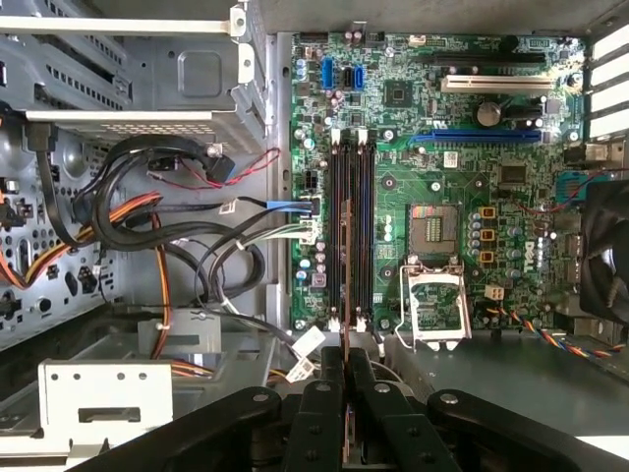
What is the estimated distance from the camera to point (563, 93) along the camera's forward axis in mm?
320

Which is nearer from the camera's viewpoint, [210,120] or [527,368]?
[210,120]

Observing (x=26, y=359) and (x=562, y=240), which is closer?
(x=26, y=359)

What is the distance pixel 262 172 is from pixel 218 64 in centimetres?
9.7

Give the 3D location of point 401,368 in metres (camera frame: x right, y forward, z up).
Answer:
(0.070, 0.312, -0.103)

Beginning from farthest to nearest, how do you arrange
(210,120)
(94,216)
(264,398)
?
(94,216) → (210,120) → (264,398)

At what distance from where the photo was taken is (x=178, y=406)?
0.204 m

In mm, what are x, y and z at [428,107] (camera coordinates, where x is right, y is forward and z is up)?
(93, 314, 108)

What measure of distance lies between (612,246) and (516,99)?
0.139 m

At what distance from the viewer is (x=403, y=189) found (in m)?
0.321

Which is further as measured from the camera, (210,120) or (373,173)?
(373,173)

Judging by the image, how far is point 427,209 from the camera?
32.2 centimetres

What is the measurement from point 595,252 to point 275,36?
293mm

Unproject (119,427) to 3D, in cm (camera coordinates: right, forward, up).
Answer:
(-9.1, 17.9, -8.7)

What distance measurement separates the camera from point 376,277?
327 millimetres

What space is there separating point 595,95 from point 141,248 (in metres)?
0.368

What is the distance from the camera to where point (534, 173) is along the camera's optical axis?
1.062 ft

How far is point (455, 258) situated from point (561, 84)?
0.169 meters

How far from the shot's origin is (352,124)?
314mm

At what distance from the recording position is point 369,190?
0.314 m

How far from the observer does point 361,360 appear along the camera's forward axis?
14.5 centimetres

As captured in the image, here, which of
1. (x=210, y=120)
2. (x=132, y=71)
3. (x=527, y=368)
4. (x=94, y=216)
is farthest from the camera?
(x=132, y=71)

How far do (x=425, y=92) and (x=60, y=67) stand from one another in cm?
25.5
